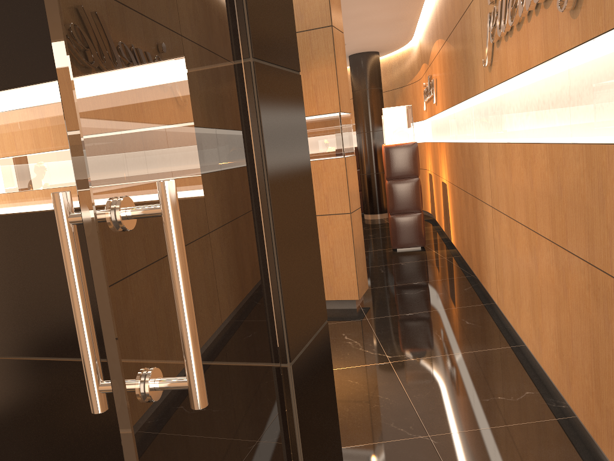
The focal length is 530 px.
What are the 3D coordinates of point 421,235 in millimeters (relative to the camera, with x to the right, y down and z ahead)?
(1600, 71, 7447)

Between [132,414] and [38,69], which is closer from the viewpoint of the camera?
[132,414]

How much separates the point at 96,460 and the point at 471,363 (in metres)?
2.55

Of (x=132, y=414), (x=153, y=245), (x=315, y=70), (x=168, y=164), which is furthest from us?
(x=315, y=70)

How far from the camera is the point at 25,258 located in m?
1.82

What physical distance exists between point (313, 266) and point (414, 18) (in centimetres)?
715

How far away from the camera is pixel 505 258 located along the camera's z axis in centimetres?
398

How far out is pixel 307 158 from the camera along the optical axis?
71.9 inches

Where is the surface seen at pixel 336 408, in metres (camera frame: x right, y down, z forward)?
(0.11, 0.66, 1.98)

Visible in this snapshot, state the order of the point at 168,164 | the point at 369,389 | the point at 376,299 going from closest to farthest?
1. the point at 168,164
2. the point at 369,389
3. the point at 376,299

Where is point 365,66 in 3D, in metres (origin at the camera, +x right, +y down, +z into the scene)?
(1.15, -3.21, 10.44)

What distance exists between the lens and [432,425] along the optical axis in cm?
290

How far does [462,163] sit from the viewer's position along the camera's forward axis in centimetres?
565

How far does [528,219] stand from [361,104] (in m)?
7.77

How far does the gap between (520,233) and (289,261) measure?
2331mm

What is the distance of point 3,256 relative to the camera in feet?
6.07

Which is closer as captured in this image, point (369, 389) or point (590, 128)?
point (590, 128)

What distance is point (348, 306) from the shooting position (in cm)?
514

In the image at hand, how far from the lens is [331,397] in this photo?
1.94 m

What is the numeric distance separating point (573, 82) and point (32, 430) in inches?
102

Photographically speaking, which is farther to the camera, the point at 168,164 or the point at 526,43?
the point at 526,43

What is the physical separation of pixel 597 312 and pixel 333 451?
127 cm

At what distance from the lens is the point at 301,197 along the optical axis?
175 centimetres
